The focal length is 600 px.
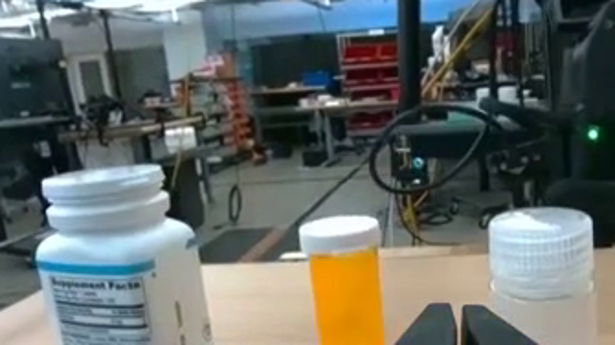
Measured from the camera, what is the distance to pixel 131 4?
491.0 centimetres

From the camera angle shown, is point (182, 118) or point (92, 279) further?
point (182, 118)

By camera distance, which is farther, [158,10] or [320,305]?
[158,10]

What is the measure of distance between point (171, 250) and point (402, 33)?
1.069 m

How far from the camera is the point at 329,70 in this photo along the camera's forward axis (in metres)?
5.192

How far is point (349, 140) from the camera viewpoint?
17.697 ft

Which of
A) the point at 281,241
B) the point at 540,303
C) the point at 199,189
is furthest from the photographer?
the point at 199,189

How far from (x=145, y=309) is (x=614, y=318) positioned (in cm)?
18.4

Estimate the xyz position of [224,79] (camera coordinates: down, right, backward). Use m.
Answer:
(-0.737, -0.640, -5.058)

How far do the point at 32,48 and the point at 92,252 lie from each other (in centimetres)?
410.0

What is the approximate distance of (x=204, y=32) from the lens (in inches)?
199.94

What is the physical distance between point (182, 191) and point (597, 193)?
420.4 centimetres

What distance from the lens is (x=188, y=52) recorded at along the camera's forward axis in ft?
16.646

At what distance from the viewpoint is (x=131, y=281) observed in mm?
204

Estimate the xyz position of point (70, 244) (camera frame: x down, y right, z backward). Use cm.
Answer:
(2.5, -7.7, -21.1)

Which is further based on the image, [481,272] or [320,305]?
[481,272]

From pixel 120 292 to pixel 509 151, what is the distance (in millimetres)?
368

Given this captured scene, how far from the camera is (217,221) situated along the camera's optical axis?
429.9 centimetres

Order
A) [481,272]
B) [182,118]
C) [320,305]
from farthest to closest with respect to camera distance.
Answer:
[182,118] > [481,272] > [320,305]

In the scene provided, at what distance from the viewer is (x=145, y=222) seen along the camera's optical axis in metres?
0.214

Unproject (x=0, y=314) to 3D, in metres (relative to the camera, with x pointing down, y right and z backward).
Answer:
(0.077, -0.162, -0.341)

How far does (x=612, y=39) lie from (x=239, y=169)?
4995 mm

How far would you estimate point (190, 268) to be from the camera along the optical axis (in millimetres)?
222
